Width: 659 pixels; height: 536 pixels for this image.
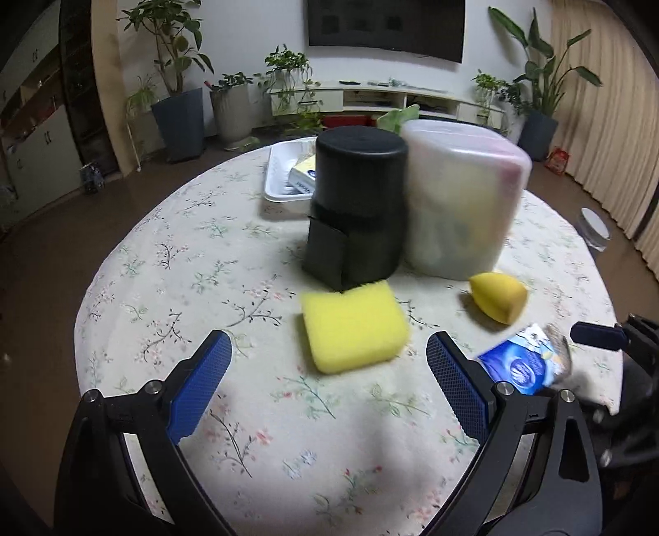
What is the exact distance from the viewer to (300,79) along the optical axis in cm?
144.3

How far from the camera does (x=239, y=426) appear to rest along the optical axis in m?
0.134

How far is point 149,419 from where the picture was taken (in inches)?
1.93

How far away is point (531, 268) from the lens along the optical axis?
8.86 inches

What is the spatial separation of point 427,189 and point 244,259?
0.176m

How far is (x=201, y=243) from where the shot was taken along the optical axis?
0.844 feet

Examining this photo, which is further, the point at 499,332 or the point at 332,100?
the point at 332,100

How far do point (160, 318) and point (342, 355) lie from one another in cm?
16.3

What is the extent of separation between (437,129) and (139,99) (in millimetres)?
2235

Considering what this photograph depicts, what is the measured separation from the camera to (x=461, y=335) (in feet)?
0.585

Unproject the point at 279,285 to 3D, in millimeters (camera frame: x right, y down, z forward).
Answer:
(-42, 19, 217)

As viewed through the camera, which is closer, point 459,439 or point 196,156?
point 459,439

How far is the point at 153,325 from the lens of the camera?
18.3 cm

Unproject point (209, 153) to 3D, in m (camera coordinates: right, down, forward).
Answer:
(-0.915, -0.856, 1.696)

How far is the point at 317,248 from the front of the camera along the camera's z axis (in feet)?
0.662

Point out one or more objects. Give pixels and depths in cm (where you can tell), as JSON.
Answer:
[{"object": "white tray", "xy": [280, 177]}, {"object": "yellow rectangular sponge", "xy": [352, 325], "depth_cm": 16.0}, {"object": "blue tissue pack", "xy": [523, 363], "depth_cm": 12.9}, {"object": "yellow egg-shaped sponge", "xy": [498, 299], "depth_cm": 16.7}, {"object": "frosted plastic box", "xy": [461, 202], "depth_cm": 16.7}, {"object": "black cylindrical container", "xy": [358, 206], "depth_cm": 16.9}]

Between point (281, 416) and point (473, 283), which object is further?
point (473, 283)

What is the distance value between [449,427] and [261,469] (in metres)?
0.124
